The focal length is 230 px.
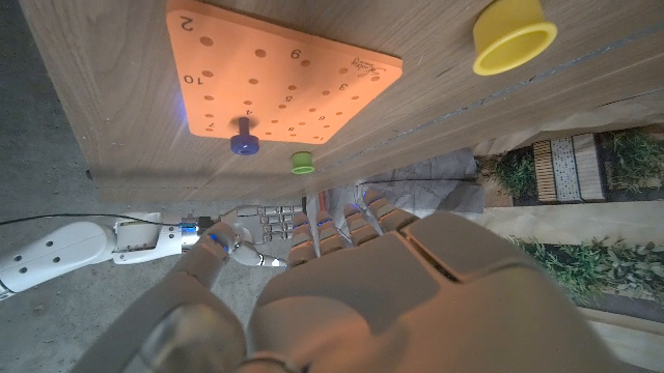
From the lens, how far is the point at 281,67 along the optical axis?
0.708 feet

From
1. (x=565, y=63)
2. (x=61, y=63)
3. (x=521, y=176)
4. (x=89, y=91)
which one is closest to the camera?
(x=61, y=63)

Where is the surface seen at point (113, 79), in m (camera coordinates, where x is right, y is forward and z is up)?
(-0.198, 0.216, 0.096)

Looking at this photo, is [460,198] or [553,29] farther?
[460,198]

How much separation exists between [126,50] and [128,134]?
0.182 metres

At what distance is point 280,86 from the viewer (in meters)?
0.245

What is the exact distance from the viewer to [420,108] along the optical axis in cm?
34.8

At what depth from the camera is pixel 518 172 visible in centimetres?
51.1

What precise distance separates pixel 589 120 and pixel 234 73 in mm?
627

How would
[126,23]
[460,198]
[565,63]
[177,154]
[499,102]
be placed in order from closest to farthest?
[126,23] → [565,63] → [499,102] → [177,154] → [460,198]

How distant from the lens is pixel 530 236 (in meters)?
0.494

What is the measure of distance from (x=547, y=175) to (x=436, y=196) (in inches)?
9.64

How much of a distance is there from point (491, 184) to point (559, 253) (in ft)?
0.561

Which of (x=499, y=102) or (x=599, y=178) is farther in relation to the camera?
(x=599, y=178)

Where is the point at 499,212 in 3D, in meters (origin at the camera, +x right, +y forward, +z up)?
(0.396, 0.533, -0.045)

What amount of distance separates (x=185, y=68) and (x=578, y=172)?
655 mm

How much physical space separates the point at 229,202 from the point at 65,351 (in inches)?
25.22

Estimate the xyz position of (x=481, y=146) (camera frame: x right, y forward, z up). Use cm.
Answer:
(38.3, 57.4, 10.3)

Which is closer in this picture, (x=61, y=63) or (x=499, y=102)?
(x=61, y=63)

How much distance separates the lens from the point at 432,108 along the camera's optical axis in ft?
1.156

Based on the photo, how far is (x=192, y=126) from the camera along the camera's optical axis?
0.312 m

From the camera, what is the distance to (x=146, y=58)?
0.197m

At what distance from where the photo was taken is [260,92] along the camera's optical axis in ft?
0.819
